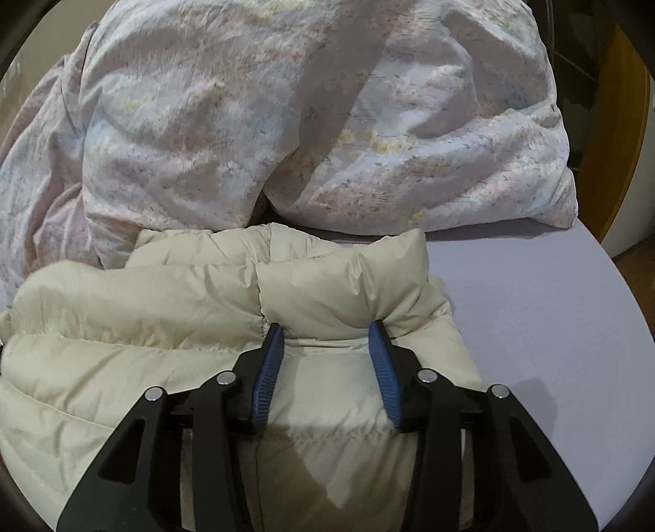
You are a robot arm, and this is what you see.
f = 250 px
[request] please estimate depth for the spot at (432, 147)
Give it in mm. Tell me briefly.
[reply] About 157 mm from the camera.
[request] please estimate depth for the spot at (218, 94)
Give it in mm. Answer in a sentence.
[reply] I'd estimate 135 mm.
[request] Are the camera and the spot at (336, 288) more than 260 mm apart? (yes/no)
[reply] No
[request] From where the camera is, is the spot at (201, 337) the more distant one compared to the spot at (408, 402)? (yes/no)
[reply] Yes
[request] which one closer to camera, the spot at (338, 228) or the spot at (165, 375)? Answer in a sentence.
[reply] Pretty sure it's the spot at (165, 375).
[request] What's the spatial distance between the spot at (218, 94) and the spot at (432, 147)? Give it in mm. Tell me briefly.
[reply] Best guess: 158 mm.
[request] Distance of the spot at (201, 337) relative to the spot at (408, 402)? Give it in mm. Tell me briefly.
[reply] roughly 100 mm
